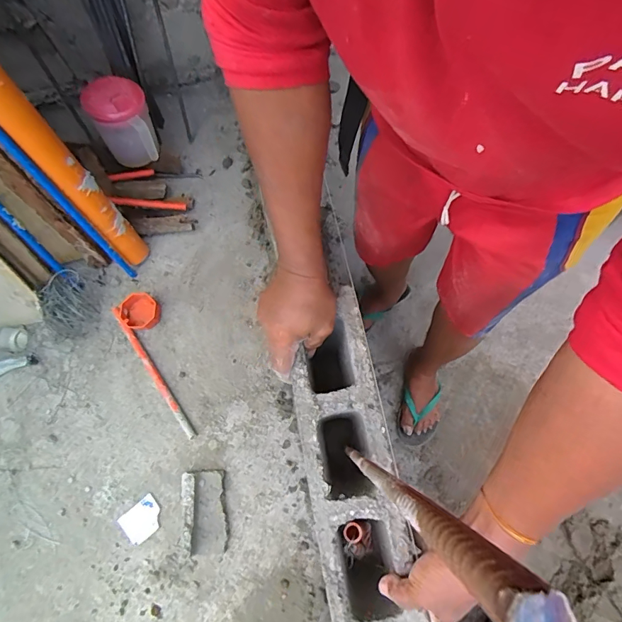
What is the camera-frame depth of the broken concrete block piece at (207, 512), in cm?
106.6
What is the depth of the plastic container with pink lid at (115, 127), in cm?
120.2
